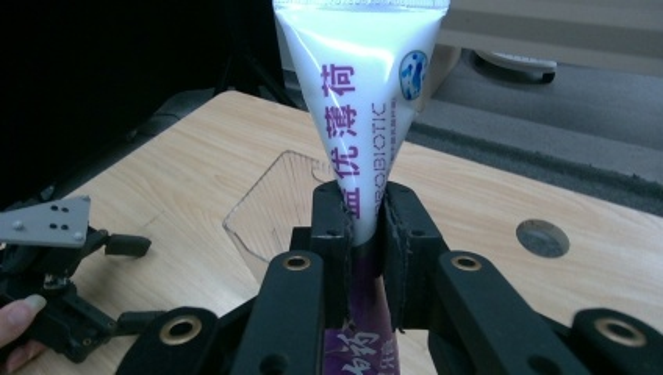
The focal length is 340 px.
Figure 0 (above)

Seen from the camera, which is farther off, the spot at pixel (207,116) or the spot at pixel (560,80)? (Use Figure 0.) The spot at pixel (560,80).
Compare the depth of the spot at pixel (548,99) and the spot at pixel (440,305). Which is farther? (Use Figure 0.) The spot at pixel (548,99).
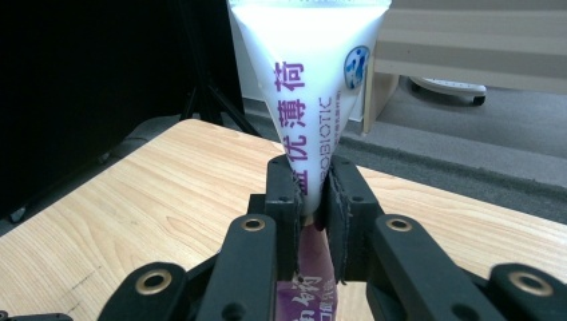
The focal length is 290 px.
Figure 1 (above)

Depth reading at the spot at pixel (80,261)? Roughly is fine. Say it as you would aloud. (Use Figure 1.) Thirty centimetres.
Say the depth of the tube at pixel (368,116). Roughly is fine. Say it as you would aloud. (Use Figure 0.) Eight centimetres.
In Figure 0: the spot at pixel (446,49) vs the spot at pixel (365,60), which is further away The spot at pixel (446,49).
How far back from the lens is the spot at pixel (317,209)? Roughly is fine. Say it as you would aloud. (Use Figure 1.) Nine centimetres.
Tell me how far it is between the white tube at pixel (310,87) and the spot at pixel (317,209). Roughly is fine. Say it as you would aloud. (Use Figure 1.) Four centimetres.
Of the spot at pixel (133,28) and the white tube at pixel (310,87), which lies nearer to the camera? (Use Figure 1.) The white tube at pixel (310,87).
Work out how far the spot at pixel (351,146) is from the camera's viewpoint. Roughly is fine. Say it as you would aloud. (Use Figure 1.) One hundred forty-two centimetres.
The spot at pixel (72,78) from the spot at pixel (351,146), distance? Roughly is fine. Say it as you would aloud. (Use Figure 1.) One hundred twenty-three centimetres.
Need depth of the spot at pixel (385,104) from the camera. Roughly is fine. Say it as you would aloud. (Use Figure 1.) One hundred sixty-four centimetres.
